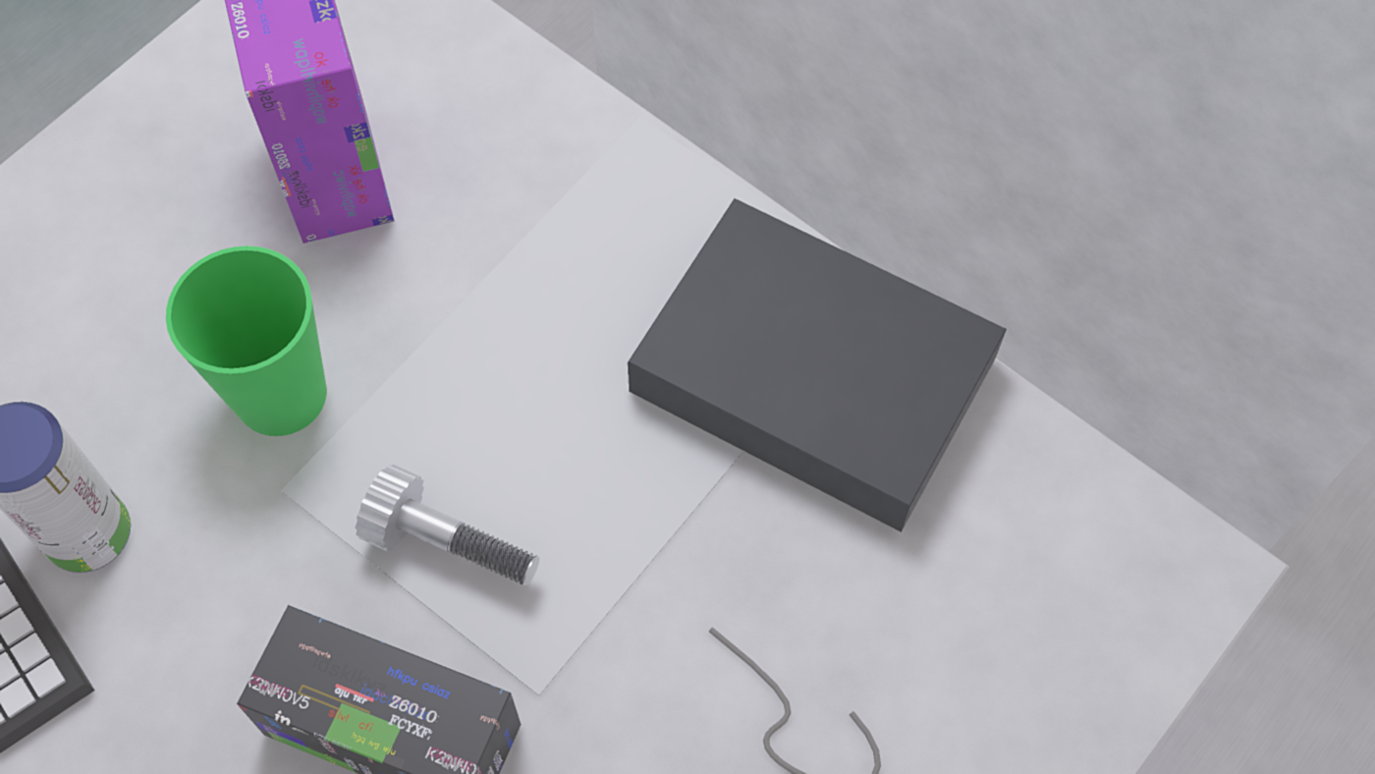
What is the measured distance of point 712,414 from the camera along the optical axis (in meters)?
1.017

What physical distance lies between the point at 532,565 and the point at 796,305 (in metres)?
0.227

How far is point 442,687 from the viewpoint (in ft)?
2.968

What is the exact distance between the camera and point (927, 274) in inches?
63.89

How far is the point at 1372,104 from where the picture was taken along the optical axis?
3.538 ft

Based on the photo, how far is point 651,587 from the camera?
100.2cm

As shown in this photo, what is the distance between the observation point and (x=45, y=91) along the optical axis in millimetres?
1943

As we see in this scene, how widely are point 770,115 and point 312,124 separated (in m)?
0.690

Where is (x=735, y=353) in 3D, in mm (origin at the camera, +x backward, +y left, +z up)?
(-1021, -29, 21)

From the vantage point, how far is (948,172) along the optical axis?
146.9 centimetres

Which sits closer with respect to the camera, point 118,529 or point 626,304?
point 118,529

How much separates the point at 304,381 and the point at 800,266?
310 millimetres

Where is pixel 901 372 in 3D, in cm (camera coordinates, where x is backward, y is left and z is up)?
(-101.6, -12.9, 0.9)

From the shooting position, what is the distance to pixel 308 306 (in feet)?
3.132

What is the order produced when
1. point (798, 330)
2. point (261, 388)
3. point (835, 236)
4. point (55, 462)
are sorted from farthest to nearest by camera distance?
point (835, 236) > point (798, 330) > point (261, 388) > point (55, 462)

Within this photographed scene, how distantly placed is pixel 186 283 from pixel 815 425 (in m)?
0.375

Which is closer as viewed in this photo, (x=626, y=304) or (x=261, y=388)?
(x=261, y=388)
